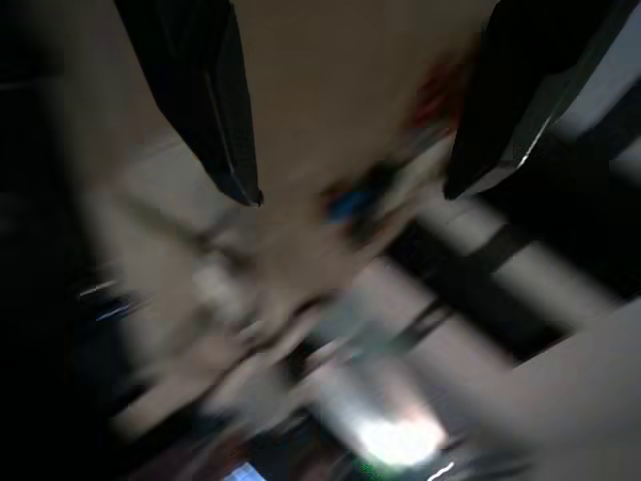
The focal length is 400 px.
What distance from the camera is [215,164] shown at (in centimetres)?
8.1

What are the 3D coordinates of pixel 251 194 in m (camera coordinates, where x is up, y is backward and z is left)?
(0.013, -0.099, 0.017)

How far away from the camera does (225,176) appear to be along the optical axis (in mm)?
85

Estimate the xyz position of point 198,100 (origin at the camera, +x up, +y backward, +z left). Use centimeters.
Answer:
(2.5, -6.8, 2.1)

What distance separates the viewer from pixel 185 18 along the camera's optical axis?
0.202ft

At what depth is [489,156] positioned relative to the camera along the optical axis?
8.3cm

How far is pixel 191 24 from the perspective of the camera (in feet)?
0.205

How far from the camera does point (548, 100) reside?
0.068m

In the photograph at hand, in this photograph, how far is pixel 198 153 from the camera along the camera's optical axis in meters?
0.078

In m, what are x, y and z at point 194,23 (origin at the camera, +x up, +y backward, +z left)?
(0.035, -0.063, 0.020)

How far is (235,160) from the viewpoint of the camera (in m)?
0.083

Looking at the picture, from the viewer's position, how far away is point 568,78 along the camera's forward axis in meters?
0.065
